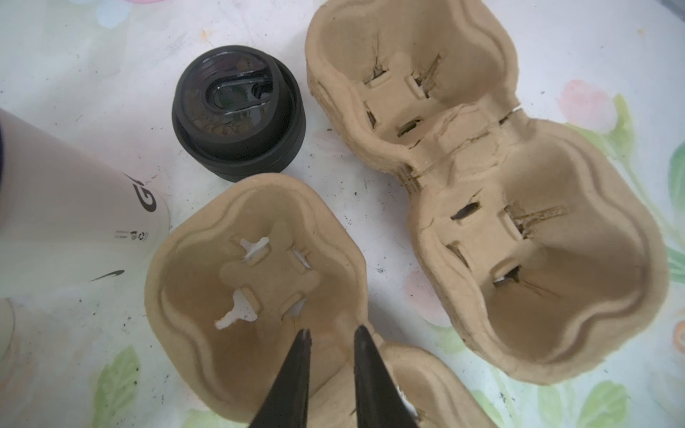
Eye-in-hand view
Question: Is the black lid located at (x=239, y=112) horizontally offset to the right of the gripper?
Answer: no

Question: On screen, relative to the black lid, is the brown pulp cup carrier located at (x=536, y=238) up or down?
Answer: down

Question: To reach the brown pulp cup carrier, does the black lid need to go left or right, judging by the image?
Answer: right

